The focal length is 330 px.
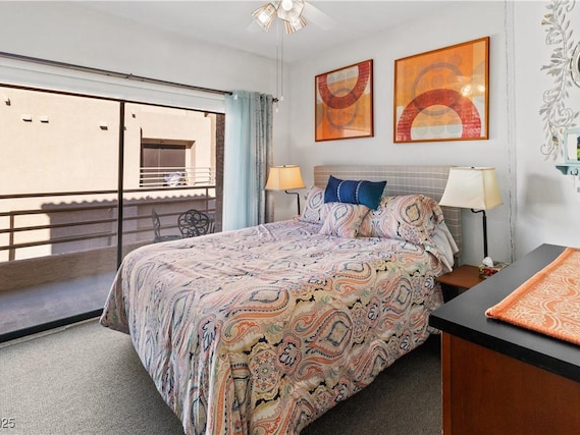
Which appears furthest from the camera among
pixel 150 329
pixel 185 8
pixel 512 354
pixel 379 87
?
pixel 379 87

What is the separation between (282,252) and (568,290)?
155cm

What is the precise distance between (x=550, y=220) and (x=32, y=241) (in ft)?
16.0

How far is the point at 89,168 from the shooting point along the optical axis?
152 inches

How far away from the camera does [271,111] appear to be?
4028 millimetres

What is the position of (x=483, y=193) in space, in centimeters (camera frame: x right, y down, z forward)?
(131, -17, 227)

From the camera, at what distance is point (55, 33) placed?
2614mm

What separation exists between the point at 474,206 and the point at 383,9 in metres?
1.89

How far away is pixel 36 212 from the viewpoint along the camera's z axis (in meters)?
3.67

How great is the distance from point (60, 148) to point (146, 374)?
2.80m

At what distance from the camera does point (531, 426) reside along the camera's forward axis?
823 millimetres

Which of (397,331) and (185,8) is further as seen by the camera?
(185,8)

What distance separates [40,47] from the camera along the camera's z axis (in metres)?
2.55

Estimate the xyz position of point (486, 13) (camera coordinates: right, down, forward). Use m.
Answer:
(1.53, -1.59, 2.62)

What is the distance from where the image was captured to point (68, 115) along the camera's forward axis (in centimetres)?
359

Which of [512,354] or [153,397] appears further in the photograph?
[153,397]

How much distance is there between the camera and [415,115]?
3.09 metres

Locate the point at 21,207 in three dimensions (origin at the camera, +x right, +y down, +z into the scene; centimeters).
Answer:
(-292, -11, 355)

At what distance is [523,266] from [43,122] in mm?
4266

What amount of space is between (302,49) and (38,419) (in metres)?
3.95

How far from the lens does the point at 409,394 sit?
1.97 m

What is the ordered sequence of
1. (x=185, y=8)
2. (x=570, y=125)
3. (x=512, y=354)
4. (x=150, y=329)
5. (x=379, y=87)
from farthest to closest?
(x=379, y=87) > (x=185, y=8) > (x=570, y=125) > (x=150, y=329) > (x=512, y=354)

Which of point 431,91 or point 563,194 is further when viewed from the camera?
point 431,91
